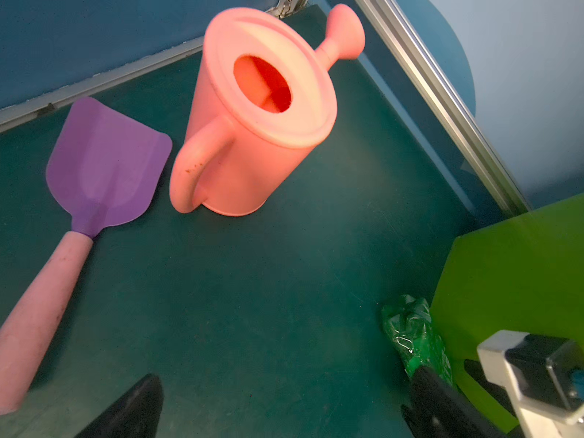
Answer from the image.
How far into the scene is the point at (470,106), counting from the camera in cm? roughly 41.2 cm
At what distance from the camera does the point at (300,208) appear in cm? roughly 29.0 cm
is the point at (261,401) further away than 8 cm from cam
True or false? true
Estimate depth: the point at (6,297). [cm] roughly 14.6 cm
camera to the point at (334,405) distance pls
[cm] roughly 23.7 cm
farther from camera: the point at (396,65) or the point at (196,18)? the point at (396,65)
